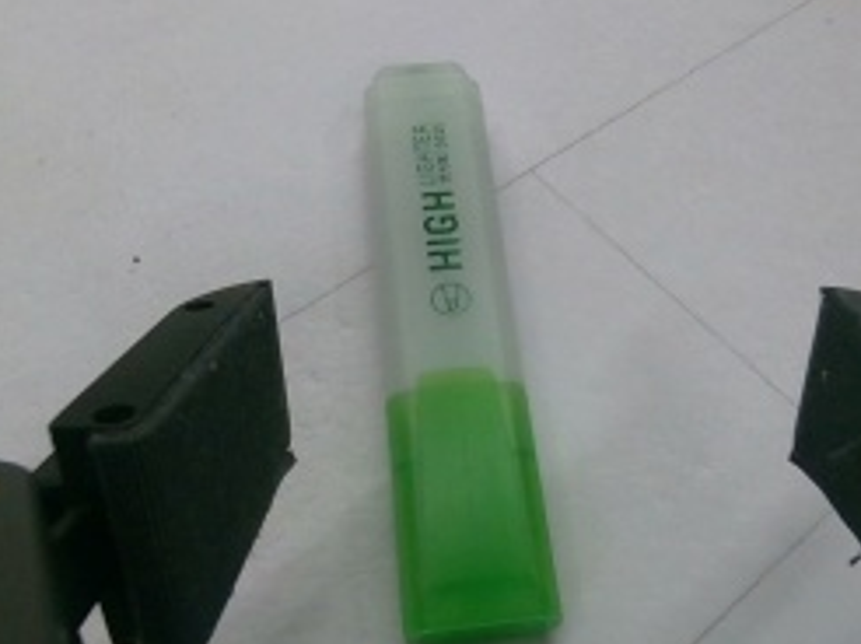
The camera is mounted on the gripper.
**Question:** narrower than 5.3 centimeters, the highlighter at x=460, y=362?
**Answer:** Yes

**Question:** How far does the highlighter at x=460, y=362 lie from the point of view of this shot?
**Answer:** 13.1 centimeters

